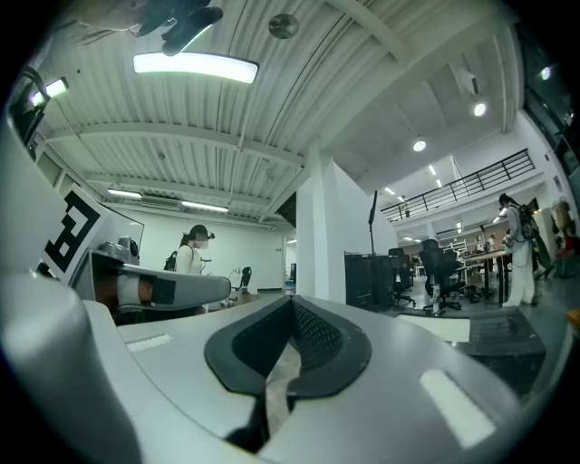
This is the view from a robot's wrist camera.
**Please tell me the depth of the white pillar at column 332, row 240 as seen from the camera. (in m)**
1.318 m

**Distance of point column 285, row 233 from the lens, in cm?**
482.1 cm

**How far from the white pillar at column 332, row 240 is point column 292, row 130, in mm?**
1501 mm

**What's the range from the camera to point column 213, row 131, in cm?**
145.0 cm

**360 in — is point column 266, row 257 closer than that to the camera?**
Yep

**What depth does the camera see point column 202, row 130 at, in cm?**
138.2 cm

